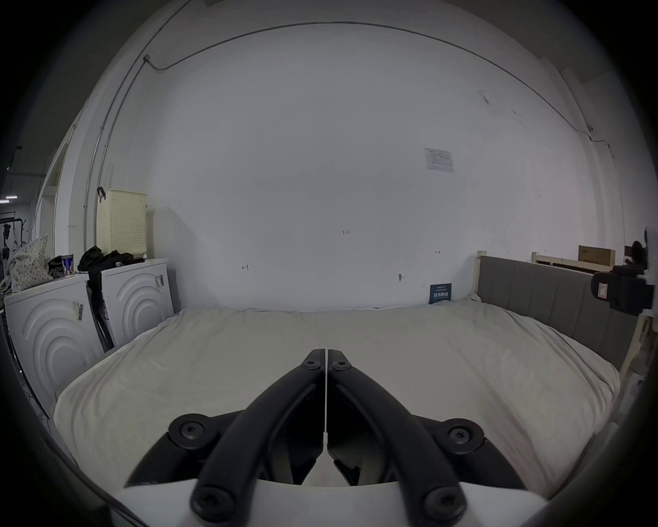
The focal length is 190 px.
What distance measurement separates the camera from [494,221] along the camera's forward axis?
1116mm

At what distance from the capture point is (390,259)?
1.158 m

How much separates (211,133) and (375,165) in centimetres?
120.3

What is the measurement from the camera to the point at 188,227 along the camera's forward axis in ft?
3.744

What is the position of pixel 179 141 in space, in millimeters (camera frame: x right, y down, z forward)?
(-1209, -988, 1052)

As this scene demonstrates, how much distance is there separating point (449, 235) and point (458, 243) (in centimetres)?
9.2

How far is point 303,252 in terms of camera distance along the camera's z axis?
45.52 inches

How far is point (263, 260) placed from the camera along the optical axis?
1.164m

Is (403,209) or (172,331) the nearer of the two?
(172,331)

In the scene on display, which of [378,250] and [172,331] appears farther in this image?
[378,250]

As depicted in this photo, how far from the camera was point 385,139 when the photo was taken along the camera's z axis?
1064 millimetres

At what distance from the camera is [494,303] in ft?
2.892

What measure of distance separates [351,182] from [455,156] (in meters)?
0.820

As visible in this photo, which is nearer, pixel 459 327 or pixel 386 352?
pixel 386 352

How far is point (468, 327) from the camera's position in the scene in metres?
0.722

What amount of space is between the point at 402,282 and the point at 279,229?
834mm

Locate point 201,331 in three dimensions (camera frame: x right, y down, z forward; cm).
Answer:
(-60.6, 31.6, 76.3)
